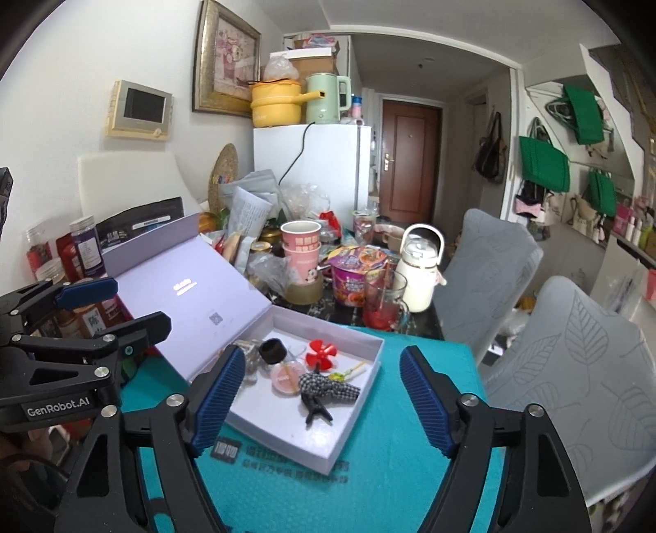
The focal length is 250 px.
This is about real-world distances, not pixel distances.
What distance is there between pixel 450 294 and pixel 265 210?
26.58 inches

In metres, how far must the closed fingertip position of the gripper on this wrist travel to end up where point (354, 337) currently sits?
0.301

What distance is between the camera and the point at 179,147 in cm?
63.0

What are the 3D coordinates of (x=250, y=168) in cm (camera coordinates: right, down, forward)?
(-34.9, -53.4, 109.8)

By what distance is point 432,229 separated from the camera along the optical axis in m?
0.501

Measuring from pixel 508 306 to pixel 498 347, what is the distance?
3.304 feet

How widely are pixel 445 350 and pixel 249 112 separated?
1.184 meters

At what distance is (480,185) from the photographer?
2.066m

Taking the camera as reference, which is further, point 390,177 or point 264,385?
point 390,177

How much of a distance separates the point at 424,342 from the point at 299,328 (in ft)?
0.798

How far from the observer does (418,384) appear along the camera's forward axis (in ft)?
0.305

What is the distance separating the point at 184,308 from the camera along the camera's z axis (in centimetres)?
37.1

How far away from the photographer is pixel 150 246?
1.239 ft

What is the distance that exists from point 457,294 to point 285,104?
0.986 m

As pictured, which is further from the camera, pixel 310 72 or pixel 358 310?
pixel 310 72

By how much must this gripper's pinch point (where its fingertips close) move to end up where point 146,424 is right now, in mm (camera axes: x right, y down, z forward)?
(-62, 13, -69)

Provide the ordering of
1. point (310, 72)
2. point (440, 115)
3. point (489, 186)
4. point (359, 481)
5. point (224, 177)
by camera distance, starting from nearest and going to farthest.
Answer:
point (359, 481) → point (224, 177) → point (310, 72) → point (489, 186) → point (440, 115)

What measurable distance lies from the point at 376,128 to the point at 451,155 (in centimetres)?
114.3

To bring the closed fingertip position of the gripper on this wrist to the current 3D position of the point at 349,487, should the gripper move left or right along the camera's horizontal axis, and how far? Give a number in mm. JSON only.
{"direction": "right", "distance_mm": 31}

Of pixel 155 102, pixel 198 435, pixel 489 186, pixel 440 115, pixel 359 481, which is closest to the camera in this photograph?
pixel 198 435

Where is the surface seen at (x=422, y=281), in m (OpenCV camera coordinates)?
(0.214, 0.005, 0.516)

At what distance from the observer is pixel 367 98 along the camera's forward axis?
2891 mm

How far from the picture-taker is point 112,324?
0.332 meters

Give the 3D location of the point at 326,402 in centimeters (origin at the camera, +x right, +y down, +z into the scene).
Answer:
(0.5, 18.5, 34.8)

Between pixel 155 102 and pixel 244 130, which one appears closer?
pixel 155 102

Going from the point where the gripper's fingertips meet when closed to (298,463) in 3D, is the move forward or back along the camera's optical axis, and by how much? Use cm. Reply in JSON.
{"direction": "forward", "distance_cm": 13.2}

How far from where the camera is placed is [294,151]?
957 millimetres
